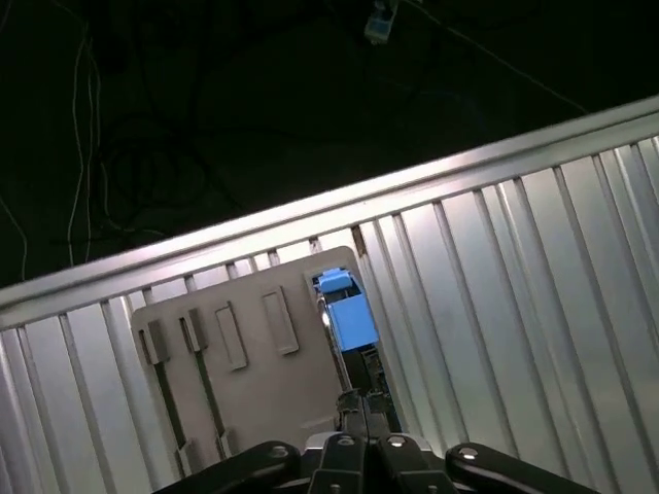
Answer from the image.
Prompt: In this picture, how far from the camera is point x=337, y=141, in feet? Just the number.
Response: 4.0

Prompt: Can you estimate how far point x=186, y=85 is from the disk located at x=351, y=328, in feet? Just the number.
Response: 4.0

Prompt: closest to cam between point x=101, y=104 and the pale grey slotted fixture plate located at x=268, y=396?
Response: pale grey slotted fixture plate located at x=268, y=396

